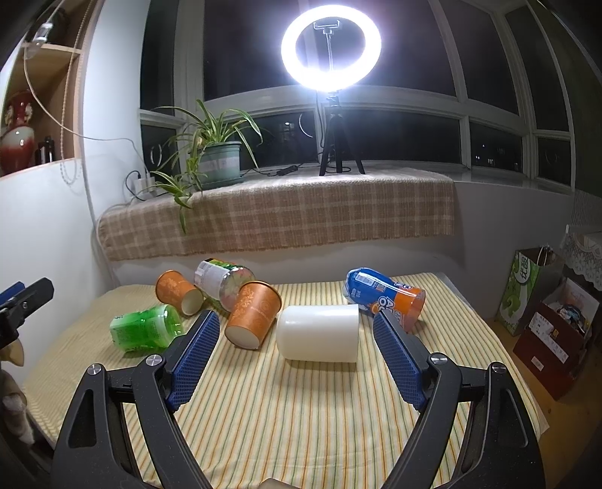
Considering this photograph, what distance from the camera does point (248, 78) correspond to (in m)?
0.977

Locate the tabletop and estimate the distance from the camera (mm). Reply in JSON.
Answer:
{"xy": [301, 413], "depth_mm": 203}

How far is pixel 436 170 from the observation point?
1.101 meters

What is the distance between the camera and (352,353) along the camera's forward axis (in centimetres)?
23.5

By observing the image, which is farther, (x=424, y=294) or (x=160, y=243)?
(x=160, y=243)

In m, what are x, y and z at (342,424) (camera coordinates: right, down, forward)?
(0.048, 0.179, 0.185)

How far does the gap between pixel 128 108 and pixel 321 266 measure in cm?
87.8

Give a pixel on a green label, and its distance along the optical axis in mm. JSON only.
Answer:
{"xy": [222, 280], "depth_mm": 349}

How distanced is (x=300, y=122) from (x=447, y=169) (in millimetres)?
886

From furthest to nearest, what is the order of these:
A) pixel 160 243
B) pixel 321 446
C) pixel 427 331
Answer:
pixel 160 243
pixel 427 331
pixel 321 446

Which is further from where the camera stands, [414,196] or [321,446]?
[414,196]

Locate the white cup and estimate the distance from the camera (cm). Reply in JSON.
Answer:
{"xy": [320, 333], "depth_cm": 24.4}

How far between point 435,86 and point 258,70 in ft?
3.376

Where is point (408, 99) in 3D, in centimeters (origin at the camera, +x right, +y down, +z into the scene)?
(62.1, -83.0, 96.8)

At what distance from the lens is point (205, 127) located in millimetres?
530

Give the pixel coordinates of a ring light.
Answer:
(331, 47)

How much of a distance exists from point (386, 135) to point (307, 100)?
463 millimetres

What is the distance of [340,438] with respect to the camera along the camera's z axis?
0.169 m

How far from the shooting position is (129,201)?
2.047 ft

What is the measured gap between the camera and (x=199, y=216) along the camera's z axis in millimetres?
469

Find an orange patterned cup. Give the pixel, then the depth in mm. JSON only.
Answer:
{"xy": [254, 319], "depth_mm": 292}

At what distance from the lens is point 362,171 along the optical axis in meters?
0.508
